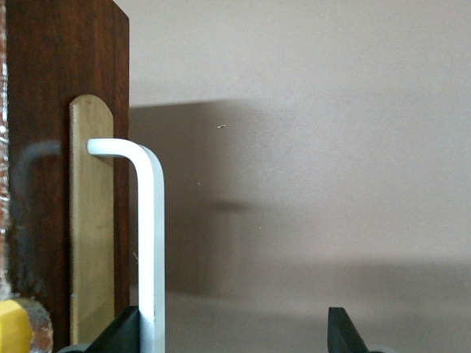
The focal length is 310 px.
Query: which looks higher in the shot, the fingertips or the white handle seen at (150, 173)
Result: The white handle seen at (150, 173) is higher in the shot.
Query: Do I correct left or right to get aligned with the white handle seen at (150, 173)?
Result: Measured against the claw, the white handle seen at (150, 173) lies left.
